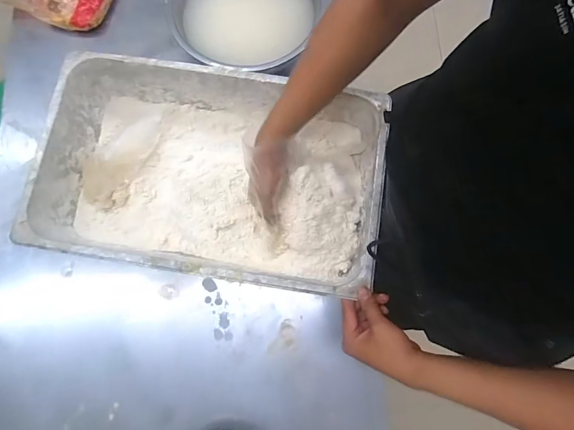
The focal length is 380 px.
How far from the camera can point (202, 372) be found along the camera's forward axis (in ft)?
2.152

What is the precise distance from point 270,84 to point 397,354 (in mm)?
437

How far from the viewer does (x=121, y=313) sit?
689 mm

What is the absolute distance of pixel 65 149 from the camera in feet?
2.003

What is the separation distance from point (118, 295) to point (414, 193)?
0.547 m

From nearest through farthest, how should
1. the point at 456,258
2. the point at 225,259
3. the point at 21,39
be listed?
the point at 456,258, the point at 225,259, the point at 21,39

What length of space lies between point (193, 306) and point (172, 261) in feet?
0.560

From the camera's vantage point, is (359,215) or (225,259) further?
(225,259)

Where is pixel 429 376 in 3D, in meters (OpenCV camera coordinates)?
(0.172, 0.195, 0.470)

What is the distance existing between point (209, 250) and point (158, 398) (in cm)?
26.2

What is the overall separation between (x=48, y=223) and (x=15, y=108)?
321 millimetres

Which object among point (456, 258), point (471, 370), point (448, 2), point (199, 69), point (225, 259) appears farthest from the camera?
point (225, 259)

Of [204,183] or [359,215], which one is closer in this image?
[359,215]

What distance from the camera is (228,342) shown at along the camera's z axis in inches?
26.06

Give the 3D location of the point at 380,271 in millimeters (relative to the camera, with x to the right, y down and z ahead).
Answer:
(134, 81, 545)

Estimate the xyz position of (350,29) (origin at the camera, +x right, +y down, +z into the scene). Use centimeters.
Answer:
(7.9, -23.0, 45.3)

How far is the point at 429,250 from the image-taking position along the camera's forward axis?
0.538 metres

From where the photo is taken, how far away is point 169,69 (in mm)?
599

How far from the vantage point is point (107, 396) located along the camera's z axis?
659mm

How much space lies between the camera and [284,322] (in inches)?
26.41

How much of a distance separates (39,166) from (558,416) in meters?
0.731

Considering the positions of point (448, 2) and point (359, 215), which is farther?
point (359, 215)

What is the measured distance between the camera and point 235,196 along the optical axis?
0.703 meters
